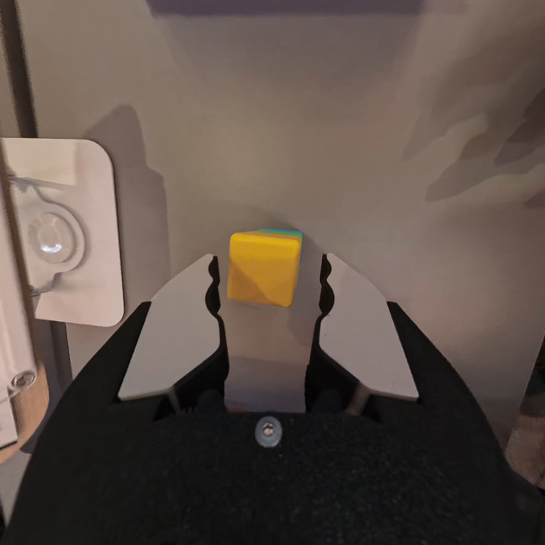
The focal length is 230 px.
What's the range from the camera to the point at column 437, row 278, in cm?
24.3 cm

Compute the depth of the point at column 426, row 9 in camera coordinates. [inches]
7.8 in

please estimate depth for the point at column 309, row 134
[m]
0.230 m

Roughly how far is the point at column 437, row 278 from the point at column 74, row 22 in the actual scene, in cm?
46.1 cm

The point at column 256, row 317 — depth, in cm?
27.9 cm

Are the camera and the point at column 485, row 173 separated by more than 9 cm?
Yes

